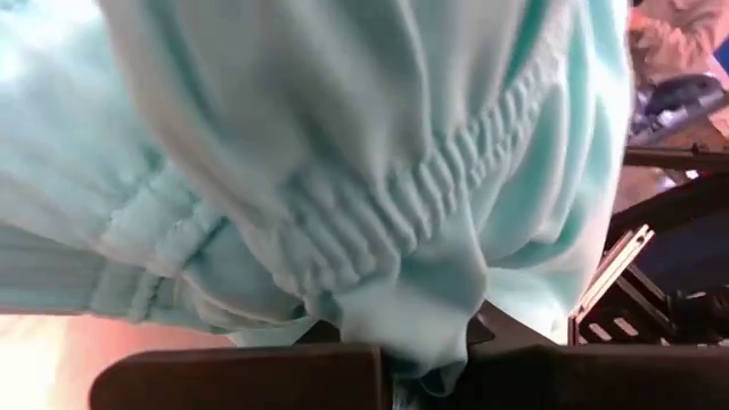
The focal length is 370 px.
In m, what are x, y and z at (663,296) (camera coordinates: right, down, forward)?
(0.501, 0.149, 0.618)

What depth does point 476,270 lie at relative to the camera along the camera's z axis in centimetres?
6.9

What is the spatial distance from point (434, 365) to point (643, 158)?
0.50m

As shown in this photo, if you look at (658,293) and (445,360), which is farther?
(658,293)

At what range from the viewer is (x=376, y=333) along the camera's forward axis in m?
0.06

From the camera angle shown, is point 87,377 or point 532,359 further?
point 87,377

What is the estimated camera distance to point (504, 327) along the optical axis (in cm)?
6.3

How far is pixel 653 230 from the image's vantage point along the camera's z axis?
0.48 meters

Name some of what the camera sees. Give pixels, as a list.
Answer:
- cloth [410, 319]

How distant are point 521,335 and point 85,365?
0.23m

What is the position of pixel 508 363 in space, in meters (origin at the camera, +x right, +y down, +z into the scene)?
(0.017, 0.019, 0.044)

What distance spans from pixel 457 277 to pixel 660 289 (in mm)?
754

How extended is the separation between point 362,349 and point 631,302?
704 millimetres

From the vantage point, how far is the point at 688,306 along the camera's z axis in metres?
0.60

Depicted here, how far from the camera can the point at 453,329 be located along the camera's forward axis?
0.207ft

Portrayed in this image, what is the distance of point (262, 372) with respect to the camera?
3.5cm

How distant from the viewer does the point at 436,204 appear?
0.07 m

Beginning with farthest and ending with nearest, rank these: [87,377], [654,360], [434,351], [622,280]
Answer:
[622,280] → [87,377] → [434,351] → [654,360]
